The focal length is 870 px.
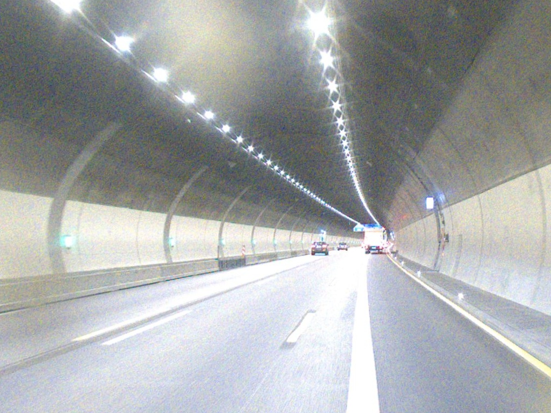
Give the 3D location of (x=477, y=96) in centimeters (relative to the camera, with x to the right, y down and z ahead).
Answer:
(495, -257, 2093)

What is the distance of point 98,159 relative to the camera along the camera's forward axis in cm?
3868

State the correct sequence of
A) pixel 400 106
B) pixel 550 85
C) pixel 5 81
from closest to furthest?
pixel 550 85 < pixel 5 81 < pixel 400 106

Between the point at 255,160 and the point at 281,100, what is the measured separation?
73.5ft

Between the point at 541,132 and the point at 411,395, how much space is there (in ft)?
33.0

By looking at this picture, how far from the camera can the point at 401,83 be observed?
27775 millimetres

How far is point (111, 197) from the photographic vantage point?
43.4 metres

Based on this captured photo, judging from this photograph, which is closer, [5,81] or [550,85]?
[550,85]

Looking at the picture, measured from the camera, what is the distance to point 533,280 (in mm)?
19504

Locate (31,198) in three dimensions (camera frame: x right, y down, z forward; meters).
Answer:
(-9.14, -0.26, 34.06)

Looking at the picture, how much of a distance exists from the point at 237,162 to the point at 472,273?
111 ft

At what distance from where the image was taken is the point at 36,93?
28.6m

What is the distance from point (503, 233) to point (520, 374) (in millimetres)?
14868

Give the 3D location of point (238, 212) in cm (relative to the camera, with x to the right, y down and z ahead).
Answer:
(-338, 54, 8094)

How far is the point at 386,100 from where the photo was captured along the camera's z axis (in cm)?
3252

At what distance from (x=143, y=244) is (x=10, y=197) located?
756 inches

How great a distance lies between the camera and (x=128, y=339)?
13363 mm

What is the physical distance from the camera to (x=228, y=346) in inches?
502

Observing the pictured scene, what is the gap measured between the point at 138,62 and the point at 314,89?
9525 mm

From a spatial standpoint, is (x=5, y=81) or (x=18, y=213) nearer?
(x=5, y=81)

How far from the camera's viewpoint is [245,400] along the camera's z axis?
8.37m

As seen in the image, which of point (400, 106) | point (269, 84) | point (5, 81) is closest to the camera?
point (5, 81)

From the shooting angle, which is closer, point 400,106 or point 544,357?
point 544,357
